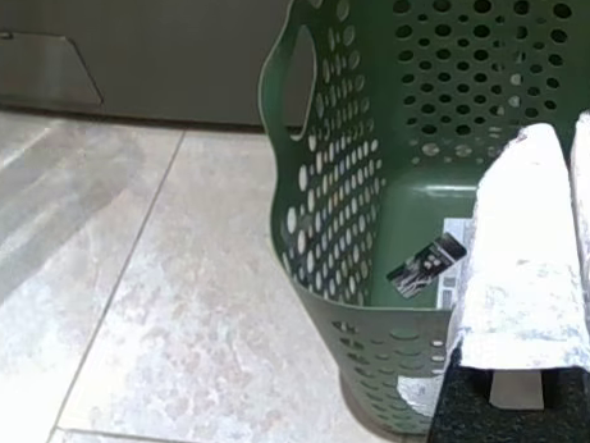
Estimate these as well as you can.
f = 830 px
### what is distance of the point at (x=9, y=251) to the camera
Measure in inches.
About 41 in

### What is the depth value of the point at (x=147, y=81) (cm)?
About 103 cm

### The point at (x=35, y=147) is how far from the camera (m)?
About 1.12 m

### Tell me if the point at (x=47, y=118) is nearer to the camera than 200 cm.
Yes

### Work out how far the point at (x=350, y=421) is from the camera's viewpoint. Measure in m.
About 0.84 m

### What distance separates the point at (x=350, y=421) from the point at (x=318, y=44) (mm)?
About 374 mm

